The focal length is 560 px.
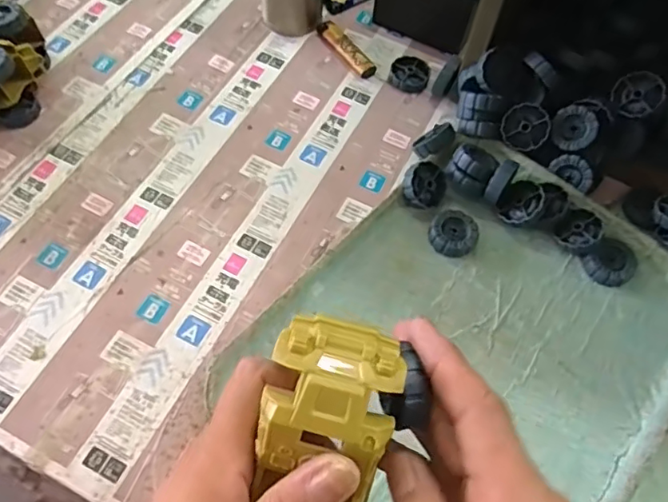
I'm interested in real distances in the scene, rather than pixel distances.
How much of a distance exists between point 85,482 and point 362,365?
246 millimetres

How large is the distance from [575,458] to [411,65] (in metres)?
0.376

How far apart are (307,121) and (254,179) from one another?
0.083m

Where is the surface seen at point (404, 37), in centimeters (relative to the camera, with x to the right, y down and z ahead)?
(7.4, -22.3, 58.7)

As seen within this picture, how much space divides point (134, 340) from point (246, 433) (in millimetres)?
207

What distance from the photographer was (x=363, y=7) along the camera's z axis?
604 mm

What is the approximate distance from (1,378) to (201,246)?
169mm

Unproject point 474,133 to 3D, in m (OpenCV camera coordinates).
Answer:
(0.124, -0.104, 0.496)

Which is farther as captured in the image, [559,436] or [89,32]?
[89,32]

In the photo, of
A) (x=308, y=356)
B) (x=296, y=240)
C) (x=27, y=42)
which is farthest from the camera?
(x=27, y=42)

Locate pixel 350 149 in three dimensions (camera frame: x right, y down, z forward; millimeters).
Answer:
(15, -93, 513)

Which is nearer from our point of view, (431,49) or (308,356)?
(308,356)

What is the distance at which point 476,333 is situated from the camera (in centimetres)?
42.5

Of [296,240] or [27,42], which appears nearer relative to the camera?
[296,240]

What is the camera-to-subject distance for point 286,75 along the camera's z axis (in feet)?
1.826

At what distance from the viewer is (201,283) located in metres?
0.441

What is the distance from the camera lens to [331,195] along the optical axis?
48.7 cm

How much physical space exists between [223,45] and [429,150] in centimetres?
24.3

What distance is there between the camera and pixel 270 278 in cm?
44.3

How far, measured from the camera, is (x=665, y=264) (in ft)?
1.477

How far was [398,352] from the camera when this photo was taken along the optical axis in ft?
0.787

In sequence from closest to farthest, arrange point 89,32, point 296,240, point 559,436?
point 559,436 → point 296,240 → point 89,32

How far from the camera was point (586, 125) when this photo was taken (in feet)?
1.546
